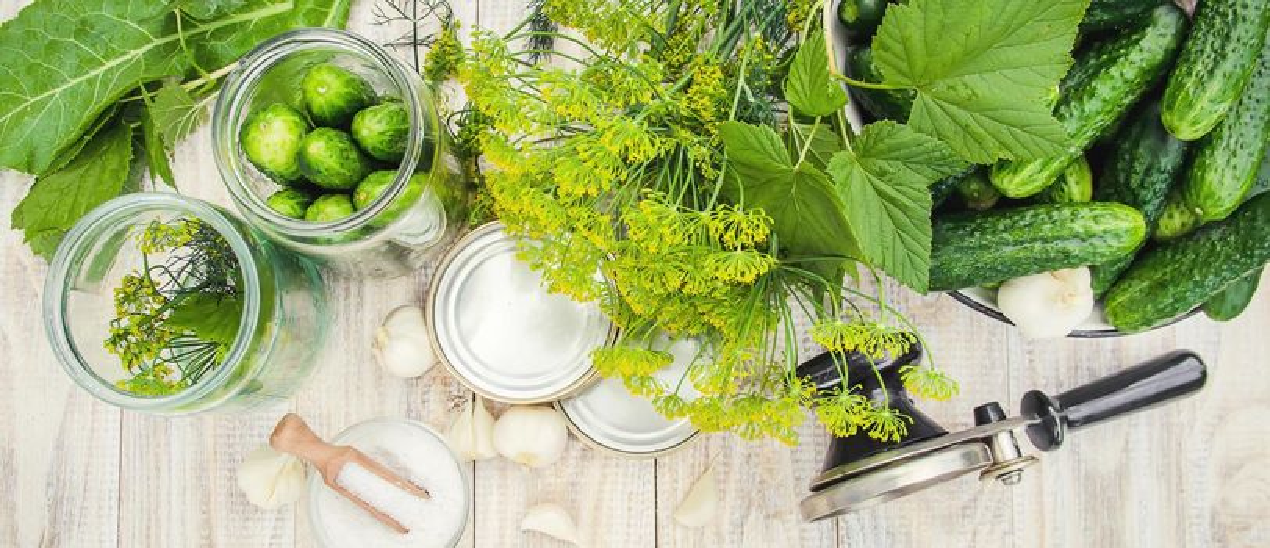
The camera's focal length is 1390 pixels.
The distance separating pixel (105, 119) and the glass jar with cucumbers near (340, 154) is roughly 18.1 centimeters.
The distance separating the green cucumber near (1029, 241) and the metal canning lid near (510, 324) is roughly 25.7 centimeters.
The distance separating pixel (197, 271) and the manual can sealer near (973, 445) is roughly 35.6 centimeters.
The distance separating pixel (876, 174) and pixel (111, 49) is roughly 38.9 centimeters.
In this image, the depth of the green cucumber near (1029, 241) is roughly 60.0 centimeters.
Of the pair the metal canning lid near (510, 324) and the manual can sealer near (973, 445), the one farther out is the metal canning lid.
